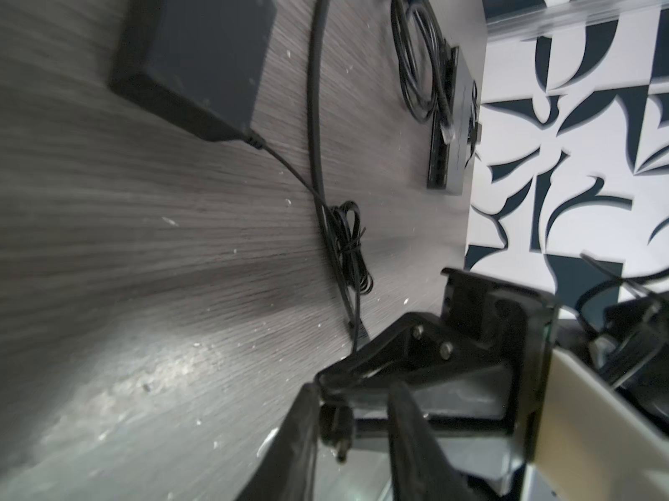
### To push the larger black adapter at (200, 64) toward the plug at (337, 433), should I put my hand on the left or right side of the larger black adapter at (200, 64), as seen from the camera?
Left

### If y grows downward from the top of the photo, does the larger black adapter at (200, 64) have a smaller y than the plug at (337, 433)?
Yes

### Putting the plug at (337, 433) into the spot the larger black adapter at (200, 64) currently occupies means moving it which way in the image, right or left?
Left

